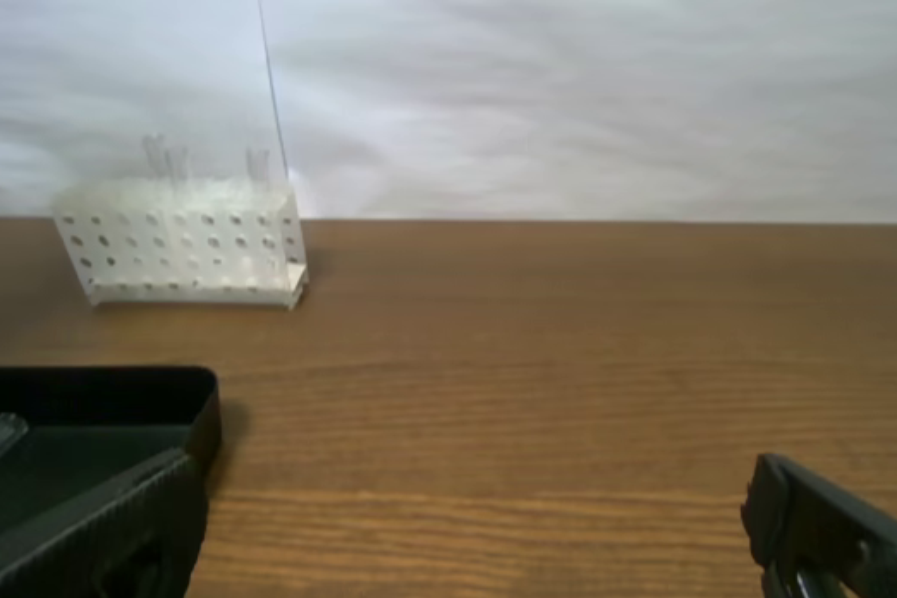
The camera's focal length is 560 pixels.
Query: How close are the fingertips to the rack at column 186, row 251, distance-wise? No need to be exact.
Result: 44 centimetres
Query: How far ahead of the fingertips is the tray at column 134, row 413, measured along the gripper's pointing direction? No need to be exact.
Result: 20 centimetres
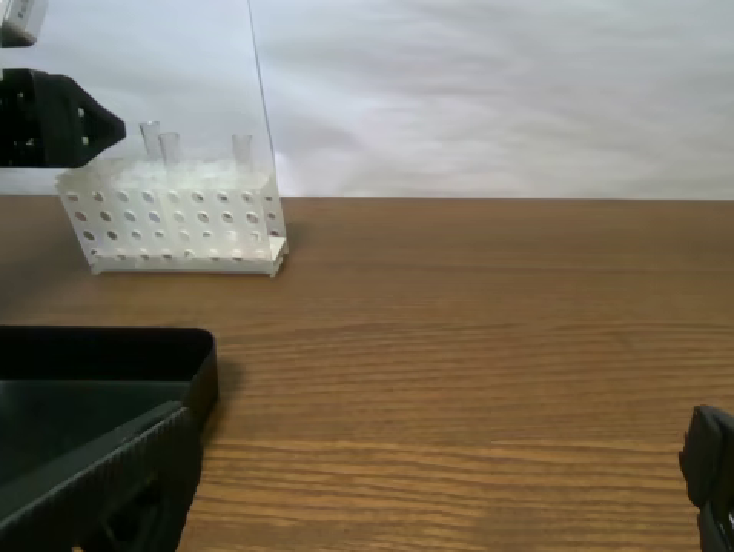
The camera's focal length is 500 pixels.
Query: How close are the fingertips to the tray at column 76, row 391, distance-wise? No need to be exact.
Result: 36 centimetres
